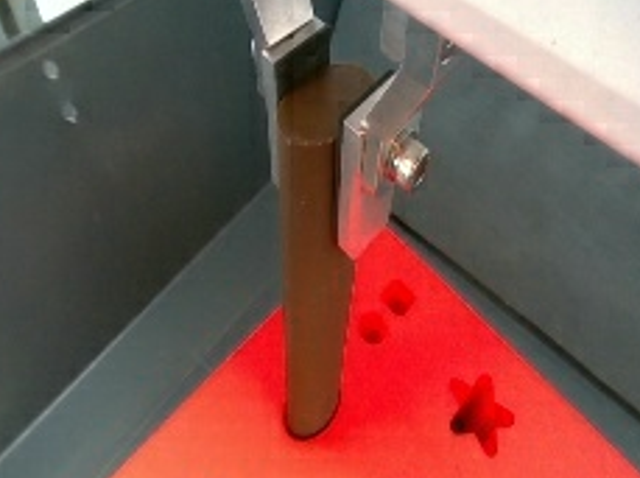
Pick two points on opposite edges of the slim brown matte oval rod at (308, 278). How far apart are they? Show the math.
Actual size ≈ 15.0 cm
Opposite edges: (294, 434), (327, 69)
Size in the image = sqrt((327 - 294)^2 + (434 - 69)^2) = 366 px
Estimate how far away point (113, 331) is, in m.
0.306
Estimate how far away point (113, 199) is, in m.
0.281
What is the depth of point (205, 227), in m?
0.346
